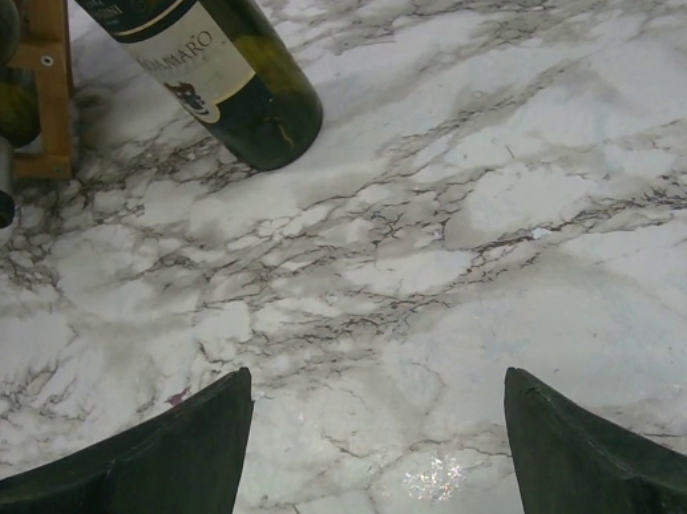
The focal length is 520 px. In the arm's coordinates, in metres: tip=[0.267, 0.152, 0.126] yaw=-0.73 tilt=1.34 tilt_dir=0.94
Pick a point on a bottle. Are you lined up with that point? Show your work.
Bottle: at (207, 45)
Going straight down, the gripper lands at: (473, 454)
Gap right in the picture ≈ -0.101 m
Gap up in the picture ≈ 0.202 m
Picture right, in the arm's axes = (cos(yaw), sin(yaw)) = (cos(-0.73), sin(-0.73)) = (0.745, -0.667)
Picture up, in the arm's axes = (-sin(yaw), cos(yaw)) = (0.667, 0.745)
Move = gap right × picture right + gap up × picture up = -0.101 × (0.745, -0.667) + 0.202 × (0.667, 0.745) = (0.059, 0.218) m
Target = tip + move = (0.267, 0.152) + (0.059, 0.218) = (0.326, 0.370) m
Length of the move = √(0.059² + 0.218²) = 0.226 m
Lined up (within 0.02 m)? 0.226 ≥ 0.02, so no
